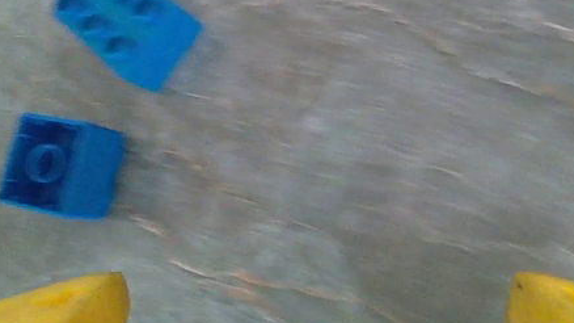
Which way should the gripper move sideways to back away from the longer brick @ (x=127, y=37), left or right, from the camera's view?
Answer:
right
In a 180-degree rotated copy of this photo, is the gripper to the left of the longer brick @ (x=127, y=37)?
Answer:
yes
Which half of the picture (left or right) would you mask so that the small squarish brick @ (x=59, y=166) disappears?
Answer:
left
